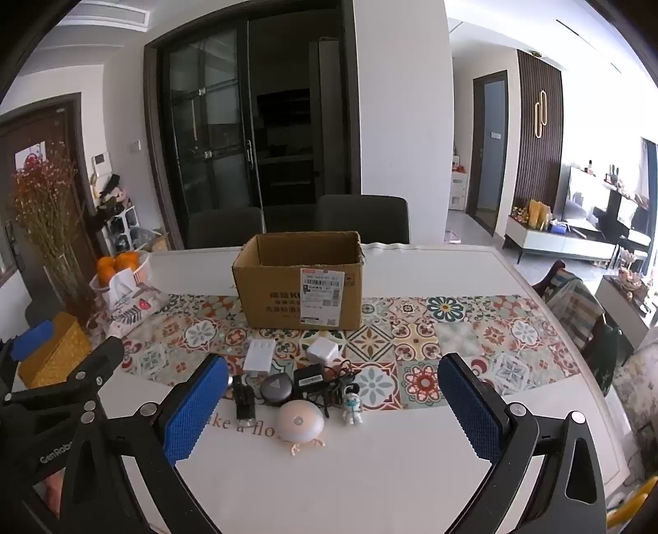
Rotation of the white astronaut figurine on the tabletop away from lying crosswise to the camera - 88°
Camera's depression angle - 30°
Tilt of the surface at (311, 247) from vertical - 3°
